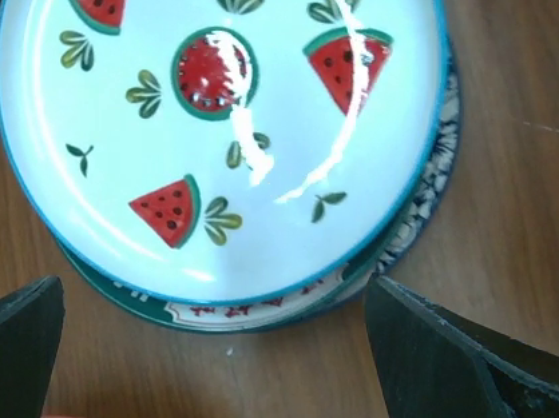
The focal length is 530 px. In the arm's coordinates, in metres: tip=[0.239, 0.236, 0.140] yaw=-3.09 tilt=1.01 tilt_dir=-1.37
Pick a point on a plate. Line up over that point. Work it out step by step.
Plate: pixel (219, 82)
Going straight down, the gripper lands at: (251, 287)
Error right in the image: about -0.013 m
Error up in the image: about 0.088 m
Image right, in the arm's axes = (cos(yaw), sin(yaw)) = (cos(-3.09), sin(-3.09)) = (-0.999, -0.052)
Image up, in the arm's axes = (-sin(yaw), cos(yaw)) = (0.052, -0.999)
Move = error right * image right + error up * image up = -0.013 * (-0.999, -0.052) + 0.088 * (0.052, -0.999) = (0.018, -0.087) m
Target = tip + move = (0.239, 0.236) + (0.018, -0.087) = (0.257, 0.149) m
Distance to move = sqrt(0.018^2 + (-0.087)^2) = 0.089 m
Lined up before moving (within 0.02 m)? 0.089 >= 0.02, so no
